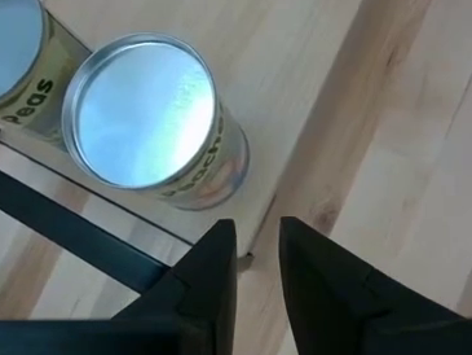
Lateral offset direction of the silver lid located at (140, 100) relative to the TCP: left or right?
left
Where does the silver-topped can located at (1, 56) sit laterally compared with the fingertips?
left: 112 millimetres
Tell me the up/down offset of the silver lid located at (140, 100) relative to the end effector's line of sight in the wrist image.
up: 20 millimetres
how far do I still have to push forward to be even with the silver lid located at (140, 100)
about 79 millimetres
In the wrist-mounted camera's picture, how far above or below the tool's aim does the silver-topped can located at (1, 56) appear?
up: 36 millimetres
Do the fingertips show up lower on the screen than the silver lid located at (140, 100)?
yes
